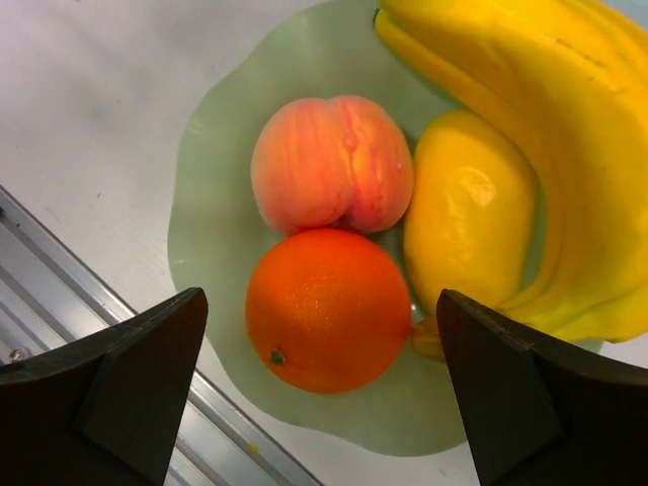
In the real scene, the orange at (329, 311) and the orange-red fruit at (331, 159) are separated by 2.5 in, point to point.
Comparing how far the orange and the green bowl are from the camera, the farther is the green bowl.
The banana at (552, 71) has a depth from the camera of 5.2 in.
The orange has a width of 2.8 in.
